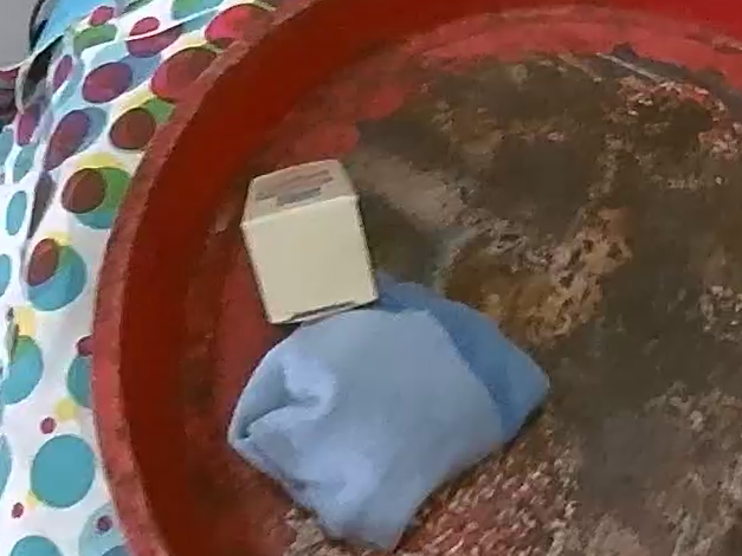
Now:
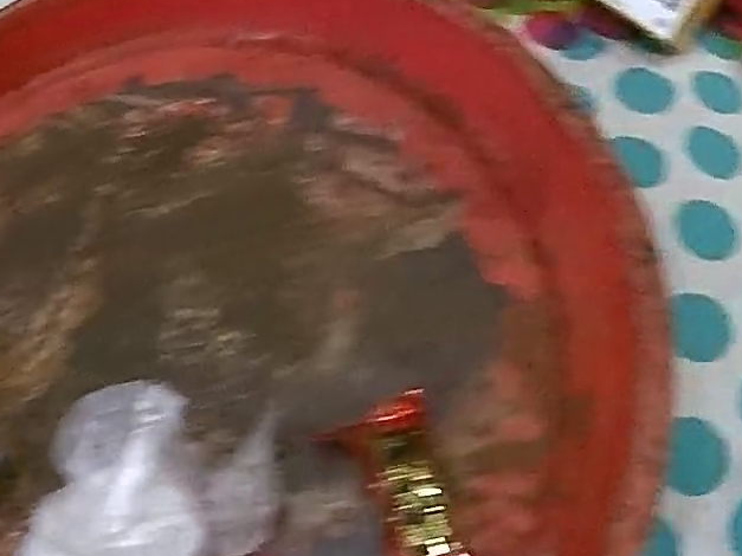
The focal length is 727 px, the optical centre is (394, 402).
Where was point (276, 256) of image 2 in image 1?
out of view
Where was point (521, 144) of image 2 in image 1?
out of view
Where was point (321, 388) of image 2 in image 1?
out of view
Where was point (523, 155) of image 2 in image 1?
out of view
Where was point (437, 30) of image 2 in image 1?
out of view
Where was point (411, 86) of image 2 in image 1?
out of view
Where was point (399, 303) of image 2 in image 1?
out of view
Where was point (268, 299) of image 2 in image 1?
out of view
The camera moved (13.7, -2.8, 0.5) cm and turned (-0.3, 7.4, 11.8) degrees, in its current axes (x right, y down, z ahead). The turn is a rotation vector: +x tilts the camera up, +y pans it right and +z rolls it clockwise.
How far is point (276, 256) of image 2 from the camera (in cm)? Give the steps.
In image 1: out of view, so can't triangulate
Depth by eye ≈ 23.6 cm
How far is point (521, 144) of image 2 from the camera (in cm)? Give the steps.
In image 1: out of view, so can't triangulate
Depth by eye ≈ 23.3 cm
